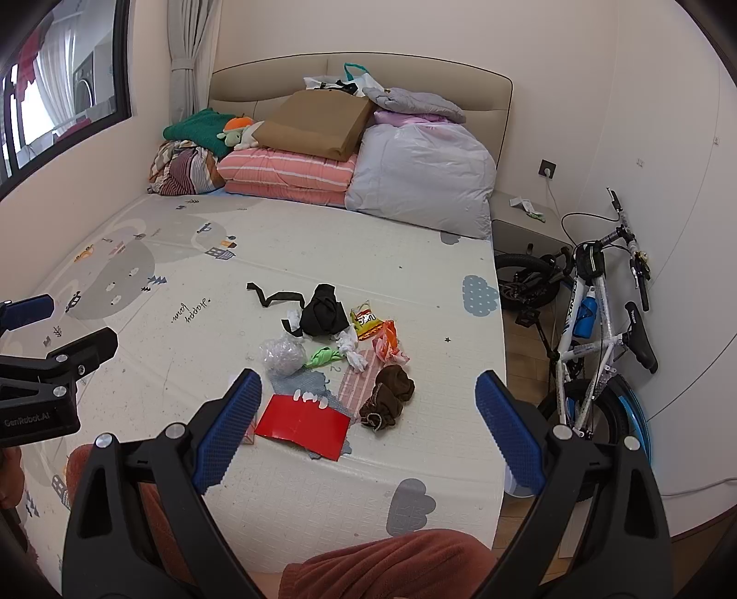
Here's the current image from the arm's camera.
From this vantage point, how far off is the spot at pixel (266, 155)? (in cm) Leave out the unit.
96.7
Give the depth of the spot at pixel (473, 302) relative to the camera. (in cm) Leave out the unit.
69.6
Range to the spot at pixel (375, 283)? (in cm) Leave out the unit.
72.6
